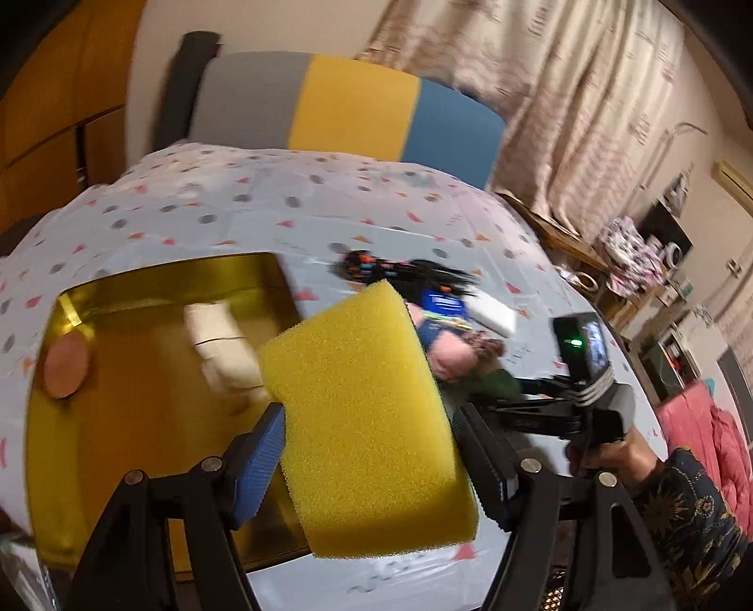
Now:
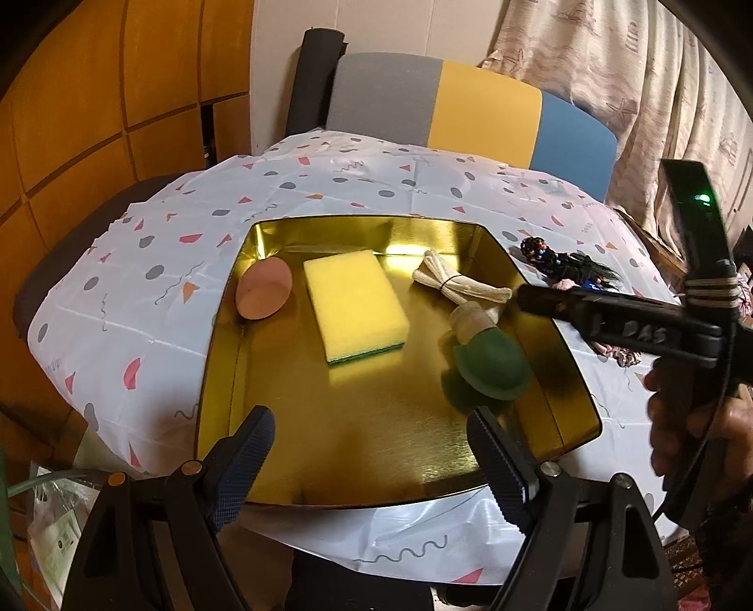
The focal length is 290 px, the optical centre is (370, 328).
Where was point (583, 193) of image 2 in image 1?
[456, 181]
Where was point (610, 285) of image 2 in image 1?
[464, 292]
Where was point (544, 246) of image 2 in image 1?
[372, 259]
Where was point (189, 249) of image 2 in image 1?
[31, 315]
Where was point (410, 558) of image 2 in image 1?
out of view
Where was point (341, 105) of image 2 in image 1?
[203, 113]
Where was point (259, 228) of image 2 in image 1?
[65, 297]
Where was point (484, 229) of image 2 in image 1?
[274, 257]
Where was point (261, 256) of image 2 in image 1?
[74, 324]
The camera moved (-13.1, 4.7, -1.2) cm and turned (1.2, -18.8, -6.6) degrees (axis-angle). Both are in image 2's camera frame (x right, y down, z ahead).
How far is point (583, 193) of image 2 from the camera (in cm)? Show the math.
Match in image 1: (456, 181)
Lens distortion: too large to triangulate
Depth ~ 63.8 cm
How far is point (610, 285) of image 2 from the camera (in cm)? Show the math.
Match in image 1: (464, 292)
Lens distortion: too large to triangulate
Depth ~ 34.3 cm
